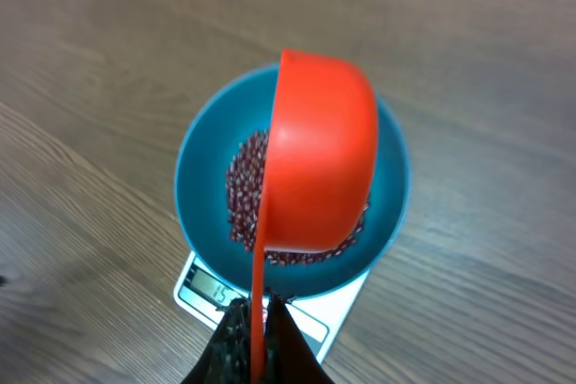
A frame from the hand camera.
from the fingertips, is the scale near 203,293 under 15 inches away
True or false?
true
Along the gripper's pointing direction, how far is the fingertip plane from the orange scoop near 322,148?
2.5 centimeters in the pointing direction.
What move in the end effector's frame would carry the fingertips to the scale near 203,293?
The hand-frame displacement from the fingertips to the scale near 203,293 is 6.1 centimeters left, 15.6 centimeters down and 18.7 centimeters forward.
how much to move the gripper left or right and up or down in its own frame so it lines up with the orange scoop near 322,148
Move the gripper 1.6 centimeters right and 4.0 centimeters up.
